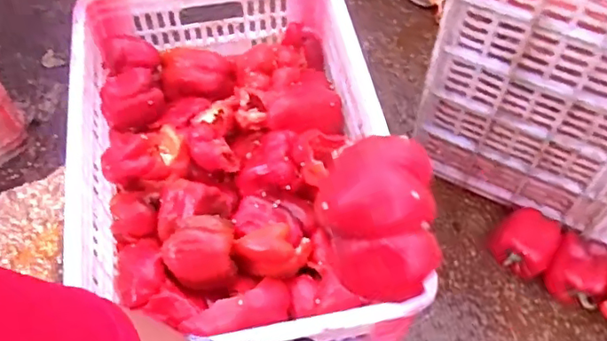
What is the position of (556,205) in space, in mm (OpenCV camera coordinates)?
(382, 53, 851)

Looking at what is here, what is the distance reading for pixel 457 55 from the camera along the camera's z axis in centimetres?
72.9

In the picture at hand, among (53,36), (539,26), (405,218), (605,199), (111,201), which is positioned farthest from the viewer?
(53,36)

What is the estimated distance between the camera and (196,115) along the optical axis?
0.757 meters

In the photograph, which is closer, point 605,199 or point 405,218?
point 405,218

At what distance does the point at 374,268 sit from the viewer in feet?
1.109

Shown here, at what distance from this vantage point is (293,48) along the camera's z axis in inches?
33.19

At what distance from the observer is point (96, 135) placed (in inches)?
28.89

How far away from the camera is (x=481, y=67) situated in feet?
2.378

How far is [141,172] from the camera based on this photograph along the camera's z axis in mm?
678

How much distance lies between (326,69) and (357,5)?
35.2cm

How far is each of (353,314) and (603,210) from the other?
0.467m

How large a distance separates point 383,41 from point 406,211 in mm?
930

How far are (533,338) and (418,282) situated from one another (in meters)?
0.581

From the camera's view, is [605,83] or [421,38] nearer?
[605,83]

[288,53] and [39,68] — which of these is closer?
[288,53]

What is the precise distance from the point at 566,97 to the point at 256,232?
40.7 centimetres

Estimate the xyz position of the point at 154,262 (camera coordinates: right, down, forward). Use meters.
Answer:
(-0.171, 0.105, 0.648)

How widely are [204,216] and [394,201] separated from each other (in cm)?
36.9

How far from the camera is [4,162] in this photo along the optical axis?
3.261 ft

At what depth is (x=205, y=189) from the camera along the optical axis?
66.4 centimetres

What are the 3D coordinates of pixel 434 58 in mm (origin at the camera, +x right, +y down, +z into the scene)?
(176, -151, 759)

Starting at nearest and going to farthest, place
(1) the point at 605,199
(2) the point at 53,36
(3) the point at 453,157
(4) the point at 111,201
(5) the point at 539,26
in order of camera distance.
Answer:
(5) the point at 539,26, (4) the point at 111,201, (1) the point at 605,199, (3) the point at 453,157, (2) the point at 53,36
